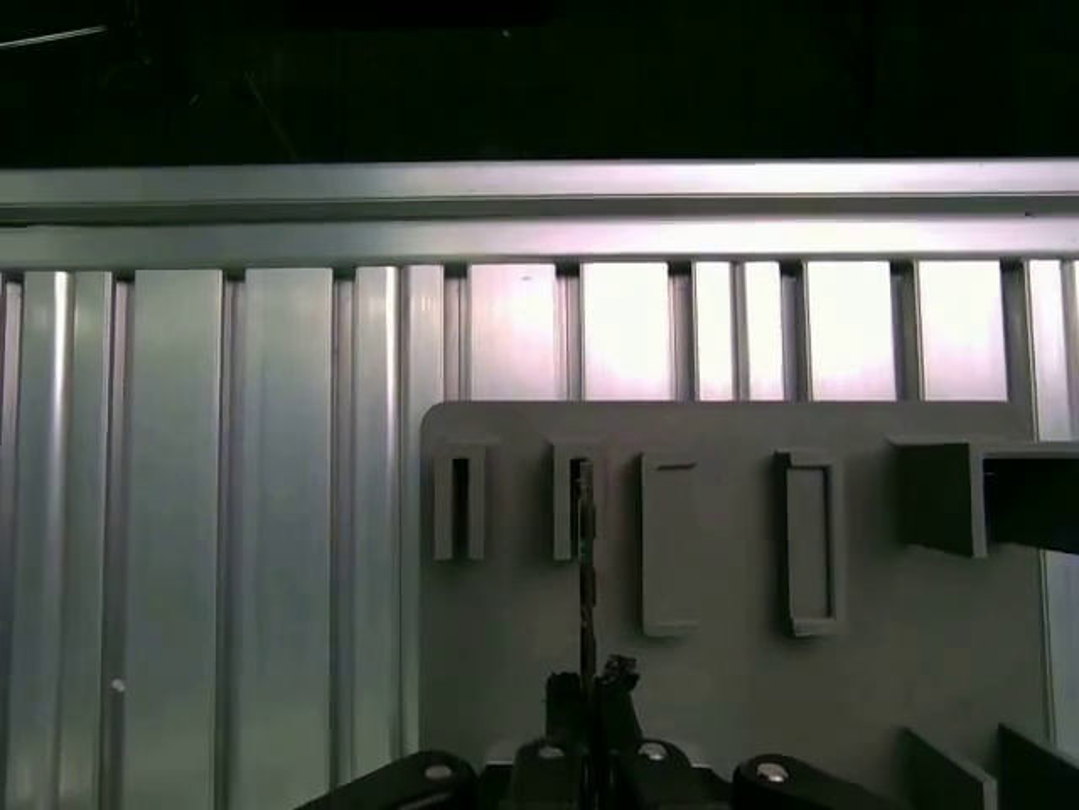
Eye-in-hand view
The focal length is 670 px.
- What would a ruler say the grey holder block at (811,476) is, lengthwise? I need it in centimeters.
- 5.8 centimeters
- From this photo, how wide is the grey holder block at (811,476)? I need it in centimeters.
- 1.9 centimeters
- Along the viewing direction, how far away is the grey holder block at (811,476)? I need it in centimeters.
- 21.6 centimeters
